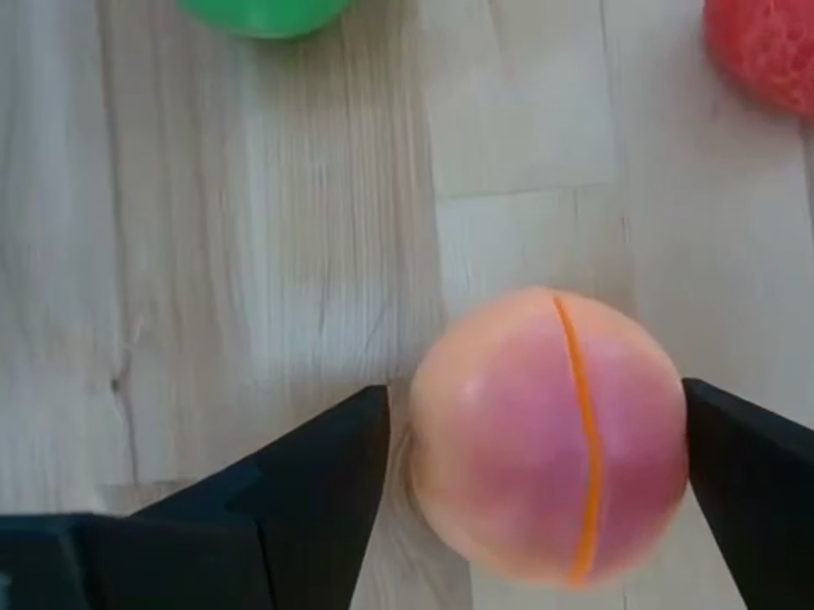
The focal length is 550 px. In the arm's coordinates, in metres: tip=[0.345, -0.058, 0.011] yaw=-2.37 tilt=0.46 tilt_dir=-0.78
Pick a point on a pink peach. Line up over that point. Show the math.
Pink peach: at (545, 439)
Going straight down, the gripper lands at: (529, 406)
Offset right in the image ≈ 0.002 m
Offset up in the image ≈ -0.005 m
Image right, in the arm's axes = (cos(yaw), sin(yaw)) = (cos(-2.37), sin(-2.37)) = (-0.717, -0.697)
Image up, in the arm's axes = (-sin(yaw), cos(yaw)) = (0.697, -0.717)
Move = offset right · image right + offset up · image up = 0.002 · (-0.717, -0.697) + (-0.005) · (0.697, -0.717) = (-0.005, 0.002) m
New position = tip + move = (0.345, -0.058) + (-0.005, 0.002) = (0.340, -0.056) m
Length of the move = √((-0.005)² + 0.002²) = 0.005 m
Lined up to begin with (within 0.02 m)? 0.005 < 0.02, so yes
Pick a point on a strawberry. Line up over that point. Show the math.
Strawberry: at (813, 53)
Going straight down, the gripper lands at: (529, 406)
Offset right in the image ≈ 0.055 m
Offset up in the image ≈ 0.068 m
Image right, in the arm's axes = (cos(yaw), sin(yaw)) = (cos(-2.37), sin(-2.37)) = (-0.717, -0.697)
Image up, in the arm's axes = (-sin(yaw), cos(yaw)) = (0.697, -0.717)
Move = offset right · image right + offset up · image up = 0.055 · (-0.717, -0.697) + 0.068 · (0.697, -0.717) = (0.008, -0.087) m
New position = tip + move = (0.345, -0.058) + (0.008, -0.087) = (0.353, -0.145) m
Length of the move = √(0.008² + (-0.087)²) = 0.087 m
Lined up to begin with (within 0.02 m)? 0.087 ≥ 0.02, so no
